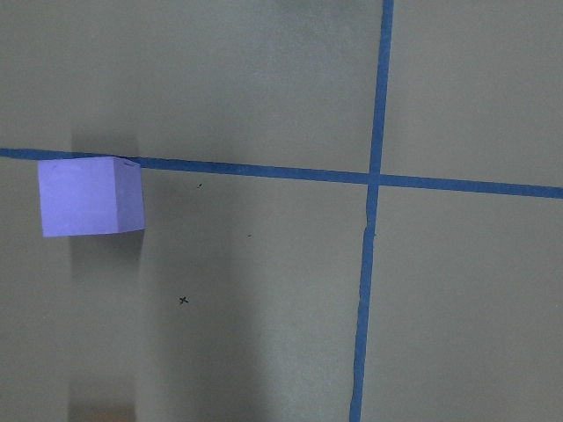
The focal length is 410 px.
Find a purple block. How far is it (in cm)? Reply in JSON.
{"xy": [91, 195], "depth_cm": 31.7}
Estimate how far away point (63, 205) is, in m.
0.317
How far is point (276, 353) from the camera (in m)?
0.380
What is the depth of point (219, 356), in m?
0.380
